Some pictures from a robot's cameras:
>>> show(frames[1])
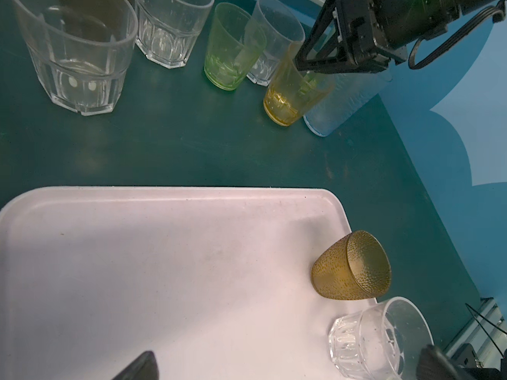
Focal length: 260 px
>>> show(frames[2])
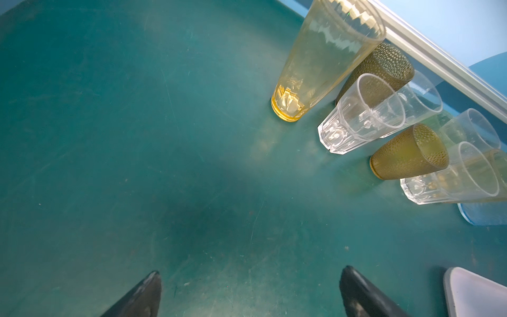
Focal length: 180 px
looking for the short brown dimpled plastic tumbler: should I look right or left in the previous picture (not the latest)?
right
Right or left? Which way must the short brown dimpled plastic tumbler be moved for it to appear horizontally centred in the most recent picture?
left
